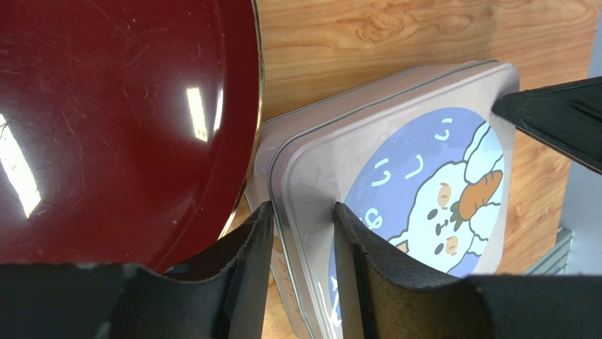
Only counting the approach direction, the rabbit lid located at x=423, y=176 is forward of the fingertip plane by 0.033 meters.
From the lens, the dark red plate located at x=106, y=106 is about 0.138 meters away.
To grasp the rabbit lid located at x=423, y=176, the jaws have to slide right.
